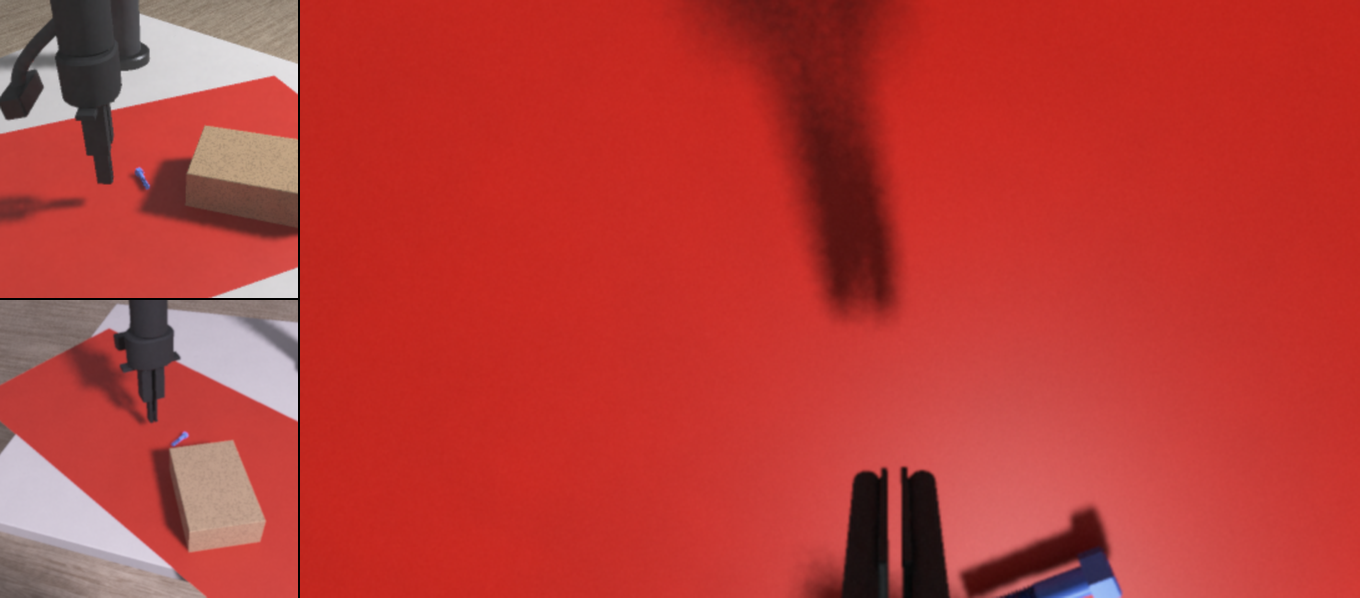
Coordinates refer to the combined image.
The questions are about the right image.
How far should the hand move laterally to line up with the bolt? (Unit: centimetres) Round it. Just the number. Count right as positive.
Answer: 3
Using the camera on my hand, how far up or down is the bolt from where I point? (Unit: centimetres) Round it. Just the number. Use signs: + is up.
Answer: -4
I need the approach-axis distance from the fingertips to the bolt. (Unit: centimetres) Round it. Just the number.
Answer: 2
